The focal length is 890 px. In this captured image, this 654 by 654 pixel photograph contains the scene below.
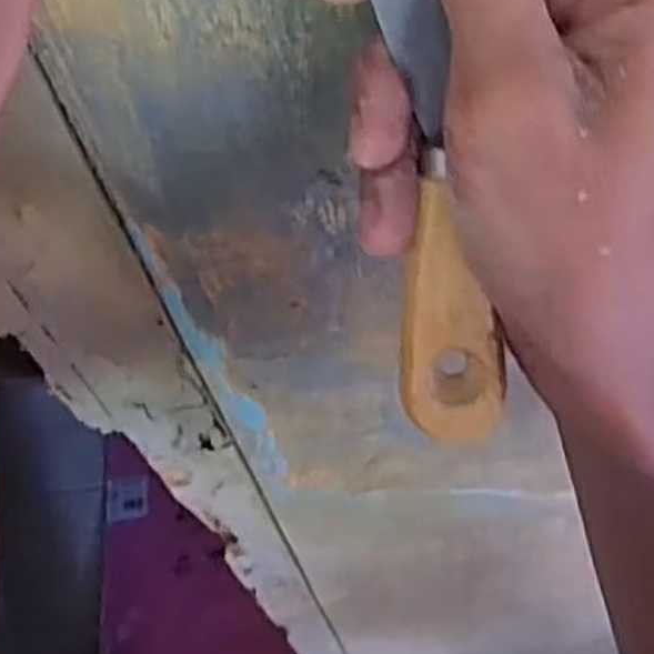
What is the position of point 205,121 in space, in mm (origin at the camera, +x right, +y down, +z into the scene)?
(-36, -62, 262)

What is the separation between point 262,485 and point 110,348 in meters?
0.189

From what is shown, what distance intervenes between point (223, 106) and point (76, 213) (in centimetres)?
6.8

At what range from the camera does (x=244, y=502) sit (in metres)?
0.548

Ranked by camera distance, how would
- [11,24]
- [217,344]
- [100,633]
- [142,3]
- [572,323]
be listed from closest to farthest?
[11,24] < [572,323] < [142,3] < [217,344] < [100,633]

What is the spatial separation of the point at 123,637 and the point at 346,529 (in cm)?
145.0

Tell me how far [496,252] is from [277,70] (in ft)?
0.306

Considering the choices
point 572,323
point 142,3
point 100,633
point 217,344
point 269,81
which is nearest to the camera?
point 572,323

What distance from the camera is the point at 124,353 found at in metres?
0.376

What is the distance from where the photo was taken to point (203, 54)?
238 millimetres

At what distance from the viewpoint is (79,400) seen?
40.5cm

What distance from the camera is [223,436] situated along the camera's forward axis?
0.470 m

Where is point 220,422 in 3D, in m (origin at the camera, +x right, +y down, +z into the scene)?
(-0.054, 0.047, 0.459)

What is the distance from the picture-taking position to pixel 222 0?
0.223m

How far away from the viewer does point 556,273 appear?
0.624 feet

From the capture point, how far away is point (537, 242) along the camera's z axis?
18.8cm

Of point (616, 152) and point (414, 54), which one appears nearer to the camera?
point (616, 152)

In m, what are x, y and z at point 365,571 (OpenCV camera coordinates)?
(0.031, 0.192, 0.731)

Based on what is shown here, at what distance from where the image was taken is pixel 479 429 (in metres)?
0.239

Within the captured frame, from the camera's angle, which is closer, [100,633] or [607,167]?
[607,167]

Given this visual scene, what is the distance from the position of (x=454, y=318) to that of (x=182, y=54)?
10.3 centimetres

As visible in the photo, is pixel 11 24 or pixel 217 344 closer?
pixel 11 24

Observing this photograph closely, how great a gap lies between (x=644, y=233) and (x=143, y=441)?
31.2 cm
